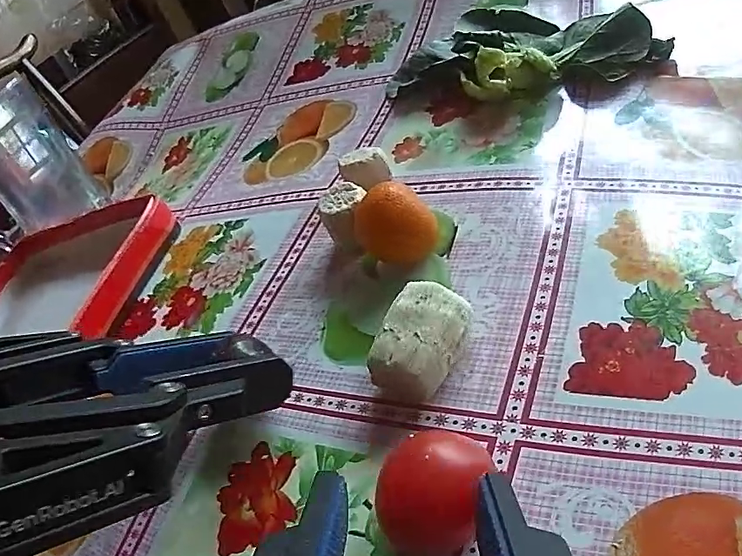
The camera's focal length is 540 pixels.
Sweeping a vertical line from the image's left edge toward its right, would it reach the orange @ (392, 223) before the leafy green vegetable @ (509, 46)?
yes
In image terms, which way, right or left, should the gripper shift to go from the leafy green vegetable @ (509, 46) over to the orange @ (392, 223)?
left
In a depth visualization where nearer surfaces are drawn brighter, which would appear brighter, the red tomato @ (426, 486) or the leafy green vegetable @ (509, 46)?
the red tomato
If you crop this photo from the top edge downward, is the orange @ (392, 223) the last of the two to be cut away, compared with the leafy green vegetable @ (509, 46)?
yes
